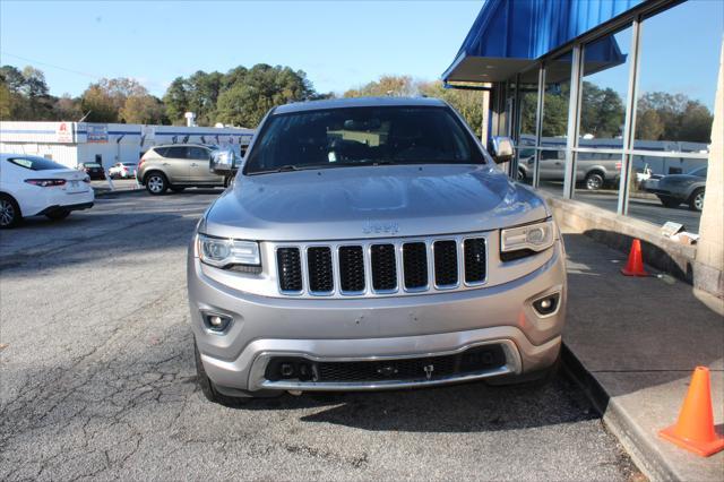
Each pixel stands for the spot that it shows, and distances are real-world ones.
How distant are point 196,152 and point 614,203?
49.5 feet

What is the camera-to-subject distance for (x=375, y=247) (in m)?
2.87

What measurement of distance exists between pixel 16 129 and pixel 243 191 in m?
59.2

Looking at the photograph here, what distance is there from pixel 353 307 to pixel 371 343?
0.61 ft

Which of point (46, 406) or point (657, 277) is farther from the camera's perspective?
point (657, 277)

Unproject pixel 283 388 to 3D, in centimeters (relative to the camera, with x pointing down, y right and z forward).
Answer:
(71, -38, 291)

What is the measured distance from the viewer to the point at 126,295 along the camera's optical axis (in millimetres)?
6320

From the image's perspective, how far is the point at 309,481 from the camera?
2.83 metres

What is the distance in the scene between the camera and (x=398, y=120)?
4.66 m

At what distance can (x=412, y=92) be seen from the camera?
76.9 metres

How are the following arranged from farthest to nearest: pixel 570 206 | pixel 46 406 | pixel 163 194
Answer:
pixel 163 194 → pixel 570 206 → pixel 46 406

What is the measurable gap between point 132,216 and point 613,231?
10.2m

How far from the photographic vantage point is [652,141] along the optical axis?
744cm

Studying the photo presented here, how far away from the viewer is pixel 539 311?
118 inches

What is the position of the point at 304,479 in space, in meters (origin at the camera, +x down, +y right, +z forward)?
(1.12, -0.27, 2.85)

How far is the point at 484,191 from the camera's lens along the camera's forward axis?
11.0 feet

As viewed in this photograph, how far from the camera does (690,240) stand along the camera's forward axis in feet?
19.9

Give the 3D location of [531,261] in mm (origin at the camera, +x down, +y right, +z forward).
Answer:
(104, 840, 3018)

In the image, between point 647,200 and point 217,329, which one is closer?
point 217,329

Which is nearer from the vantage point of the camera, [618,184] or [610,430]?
[610,430]

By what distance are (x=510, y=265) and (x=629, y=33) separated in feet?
21.3

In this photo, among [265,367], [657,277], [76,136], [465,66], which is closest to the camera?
[265,367]

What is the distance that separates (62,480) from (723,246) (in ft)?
17.3
